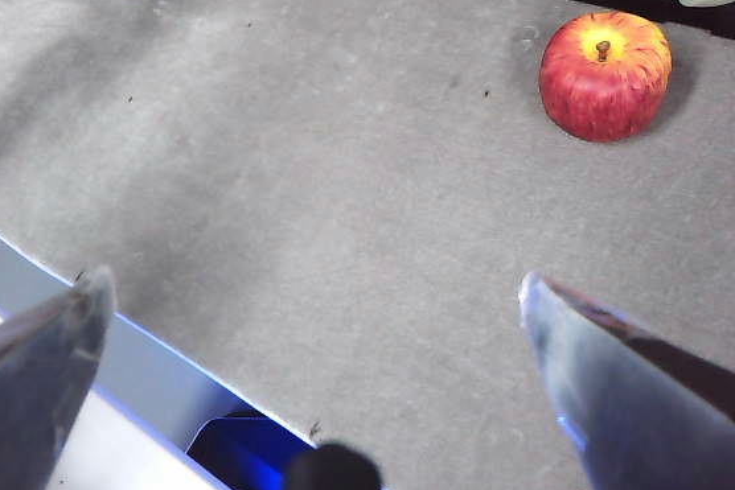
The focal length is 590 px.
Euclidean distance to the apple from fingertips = 266mm
